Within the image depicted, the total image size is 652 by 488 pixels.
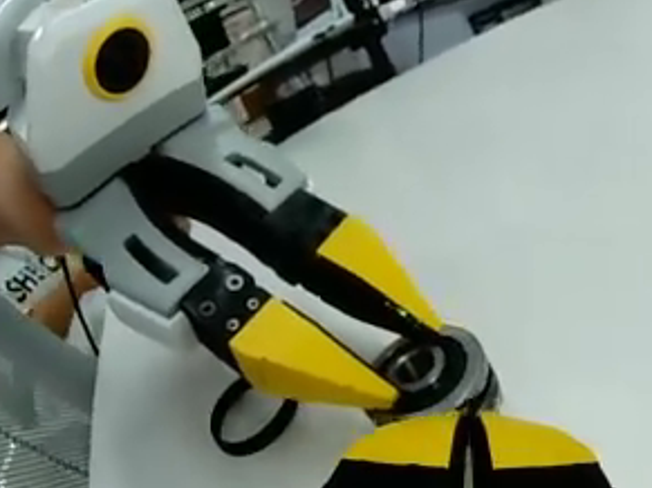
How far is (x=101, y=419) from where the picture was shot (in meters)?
0.25

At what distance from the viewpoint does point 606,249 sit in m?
0.16

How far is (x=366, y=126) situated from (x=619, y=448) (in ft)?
1.45

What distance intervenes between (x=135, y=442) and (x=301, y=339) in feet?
0.49

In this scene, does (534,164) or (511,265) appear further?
(534,164)

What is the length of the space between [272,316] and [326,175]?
293 mm

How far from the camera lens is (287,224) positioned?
0.517 feet

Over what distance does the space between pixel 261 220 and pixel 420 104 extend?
371mm

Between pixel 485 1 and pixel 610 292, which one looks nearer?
pixel 610 292

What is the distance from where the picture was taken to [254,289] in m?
0.14

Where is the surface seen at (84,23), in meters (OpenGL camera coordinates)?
(-0.071, 0.054, -0.108)

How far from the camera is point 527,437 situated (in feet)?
0.29

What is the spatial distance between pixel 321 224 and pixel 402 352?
49 mm

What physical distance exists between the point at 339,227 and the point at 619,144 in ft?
0.58

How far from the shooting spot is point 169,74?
0.13 meters

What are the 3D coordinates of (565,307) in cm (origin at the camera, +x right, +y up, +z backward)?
(8.4, -2.5, -15.3)

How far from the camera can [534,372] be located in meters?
0.14

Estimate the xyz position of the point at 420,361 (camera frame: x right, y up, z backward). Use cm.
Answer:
(2.8, -3.7, -14.3)

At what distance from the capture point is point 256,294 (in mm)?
140

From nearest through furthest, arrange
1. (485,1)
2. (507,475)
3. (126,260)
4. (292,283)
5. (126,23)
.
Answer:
(507,475) → (126,23) → (126,260) → (292,283) → (485,1)

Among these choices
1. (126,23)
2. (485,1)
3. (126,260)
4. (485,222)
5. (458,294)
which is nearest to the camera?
(126,23)

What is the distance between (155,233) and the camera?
5.73 inches

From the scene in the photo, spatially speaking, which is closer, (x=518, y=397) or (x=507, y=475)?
(x=507, y=475)
